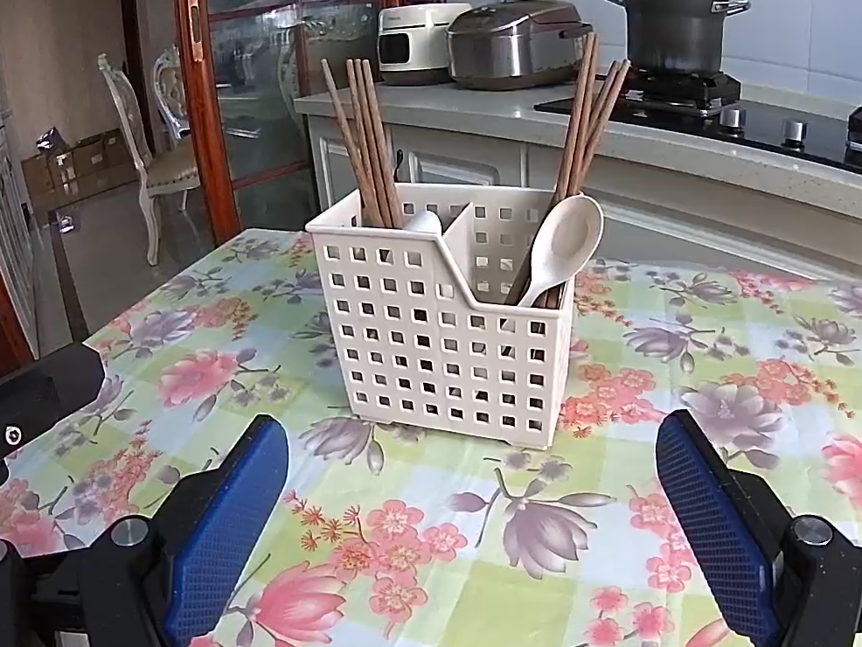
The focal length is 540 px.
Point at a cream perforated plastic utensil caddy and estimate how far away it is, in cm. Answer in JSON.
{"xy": [434, 358], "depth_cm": 32.0}
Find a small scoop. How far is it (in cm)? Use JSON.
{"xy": [569, 235], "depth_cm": 30.2}
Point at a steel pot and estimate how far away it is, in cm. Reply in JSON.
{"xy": [671, 25], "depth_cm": 83.7}
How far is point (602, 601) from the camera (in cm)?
23.5
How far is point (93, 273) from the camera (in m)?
2.435
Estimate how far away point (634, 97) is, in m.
0.954
